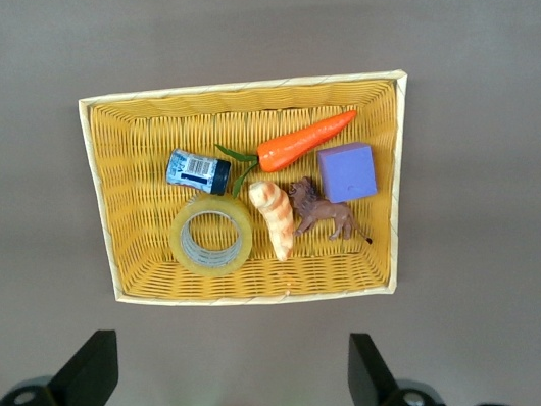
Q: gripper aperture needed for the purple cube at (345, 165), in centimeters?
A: 6.3 cm
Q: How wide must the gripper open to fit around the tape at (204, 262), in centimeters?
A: 10.8 cm
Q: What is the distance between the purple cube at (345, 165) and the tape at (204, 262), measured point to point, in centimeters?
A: 22.9 cm
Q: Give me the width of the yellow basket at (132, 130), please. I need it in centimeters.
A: 37.9 cm
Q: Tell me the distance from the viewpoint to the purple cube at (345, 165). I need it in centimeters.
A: 48.3 cm
